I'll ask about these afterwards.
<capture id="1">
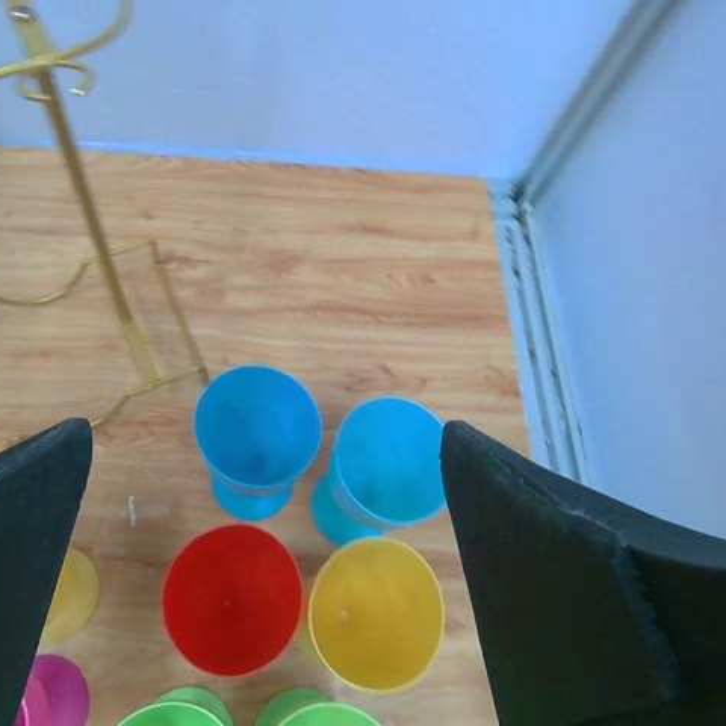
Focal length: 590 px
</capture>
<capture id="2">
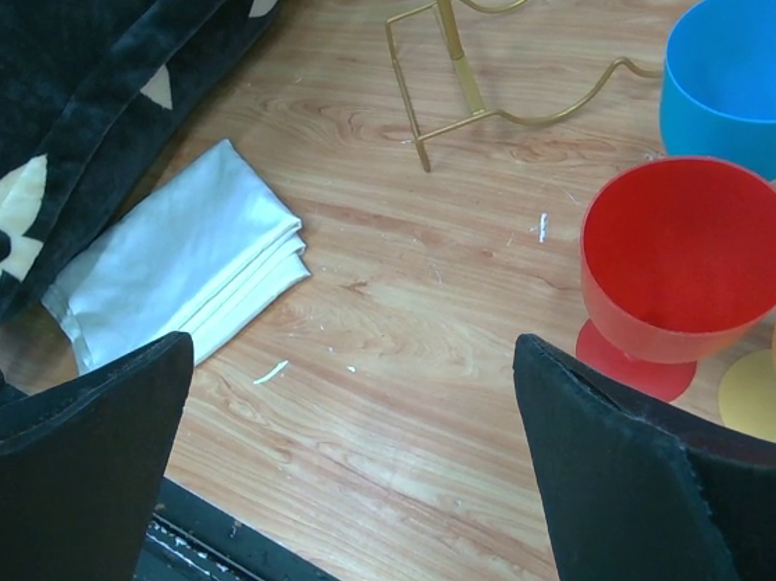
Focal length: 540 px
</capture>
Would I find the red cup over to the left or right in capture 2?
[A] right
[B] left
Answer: A
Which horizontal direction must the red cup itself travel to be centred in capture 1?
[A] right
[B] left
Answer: A
